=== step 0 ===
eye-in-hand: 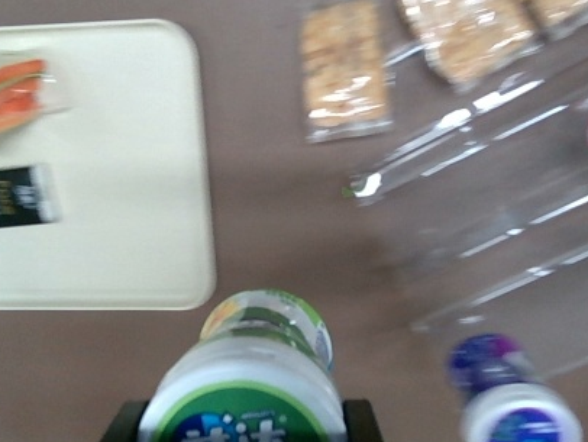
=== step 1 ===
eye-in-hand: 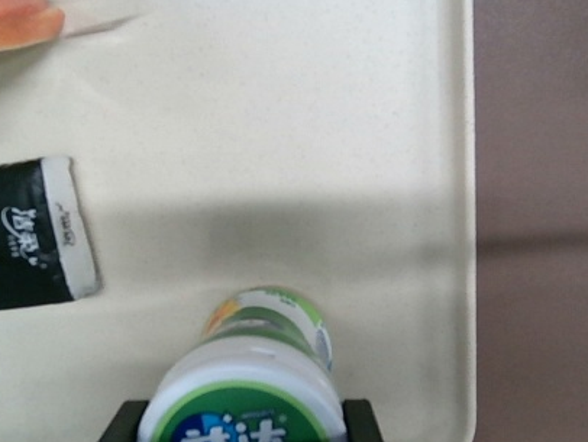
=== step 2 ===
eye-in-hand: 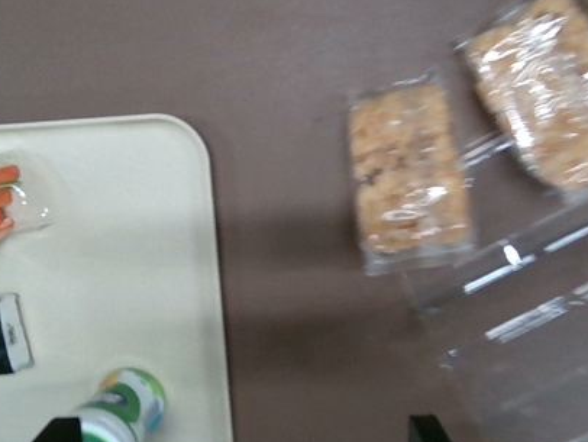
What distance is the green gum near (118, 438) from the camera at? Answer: Approx. 0.32 meters
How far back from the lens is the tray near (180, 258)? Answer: Approx. 0.39 meters
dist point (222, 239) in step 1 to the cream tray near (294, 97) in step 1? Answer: Approx. 0.06 meters
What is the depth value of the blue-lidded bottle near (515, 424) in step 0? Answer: Approx. 0.30 meters
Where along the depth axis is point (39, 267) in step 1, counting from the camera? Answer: Approx. 0.20 meters
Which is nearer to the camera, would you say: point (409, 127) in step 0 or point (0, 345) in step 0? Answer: Point (409, 127) in step 0
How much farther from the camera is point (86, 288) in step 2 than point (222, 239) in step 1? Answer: 0.17 meters
